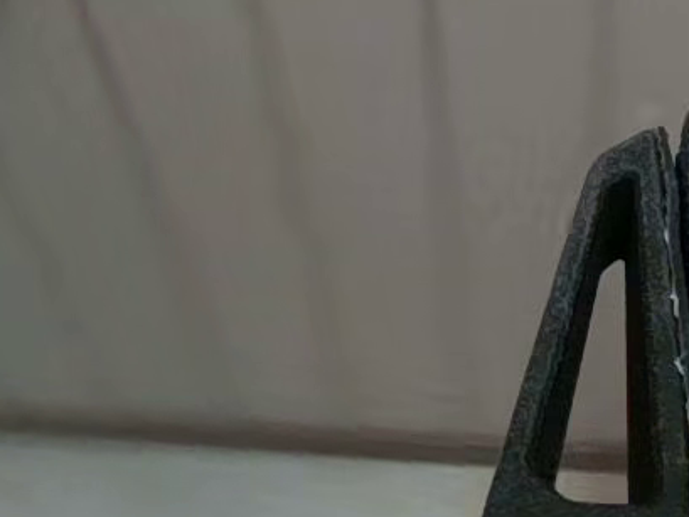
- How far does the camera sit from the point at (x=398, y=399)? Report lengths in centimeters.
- Depth: 117.5 cm.
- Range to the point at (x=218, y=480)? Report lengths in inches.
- Its depth is about 49.8 in.
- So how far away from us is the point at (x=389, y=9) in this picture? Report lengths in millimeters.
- The camera is 790 mm from the point at (x=389, y=9).
